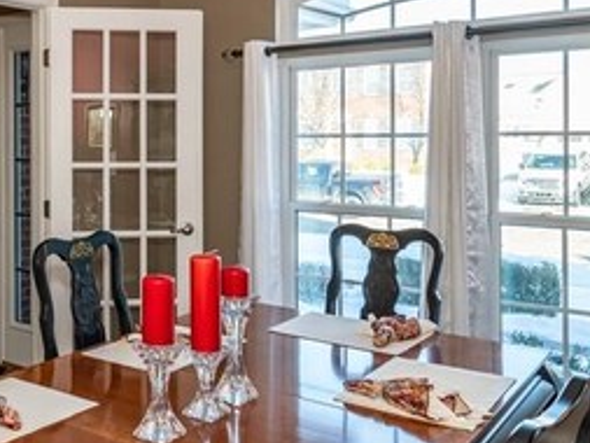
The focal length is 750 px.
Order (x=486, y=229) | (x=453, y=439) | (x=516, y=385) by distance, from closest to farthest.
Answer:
1. (x=453, y=439)
2. (x=516, y=385)
3. (x=486, y=229)

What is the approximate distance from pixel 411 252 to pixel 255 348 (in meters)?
1.63

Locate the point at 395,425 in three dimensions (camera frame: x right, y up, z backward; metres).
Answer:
(0.20, -0.44, -1.75)

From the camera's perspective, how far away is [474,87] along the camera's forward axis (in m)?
3.36

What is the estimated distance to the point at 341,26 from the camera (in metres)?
3.90

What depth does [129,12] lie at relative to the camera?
365cm

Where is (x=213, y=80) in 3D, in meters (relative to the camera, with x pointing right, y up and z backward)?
(-0.46, 0.79, -4.15)

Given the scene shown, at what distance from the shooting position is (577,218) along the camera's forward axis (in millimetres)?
3406

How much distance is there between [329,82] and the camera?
12.9 feet

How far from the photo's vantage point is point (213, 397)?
1755 millimetres

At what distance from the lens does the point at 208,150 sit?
422cm

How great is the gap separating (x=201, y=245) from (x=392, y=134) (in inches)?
44.9

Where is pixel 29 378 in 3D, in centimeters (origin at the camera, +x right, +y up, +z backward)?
(-68, -41, -187)

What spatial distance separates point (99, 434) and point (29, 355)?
2945mm

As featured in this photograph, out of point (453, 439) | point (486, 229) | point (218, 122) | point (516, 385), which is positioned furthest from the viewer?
point (218, 122)

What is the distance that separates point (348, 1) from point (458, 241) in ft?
4.43

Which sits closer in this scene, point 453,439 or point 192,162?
point 453,439

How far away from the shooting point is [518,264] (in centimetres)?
356

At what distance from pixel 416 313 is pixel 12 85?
258cm

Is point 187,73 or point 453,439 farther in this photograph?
point 187,73

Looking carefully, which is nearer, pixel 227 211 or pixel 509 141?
pixel 509 141

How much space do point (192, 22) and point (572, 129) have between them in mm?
1794

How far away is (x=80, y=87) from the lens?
359 centimetres
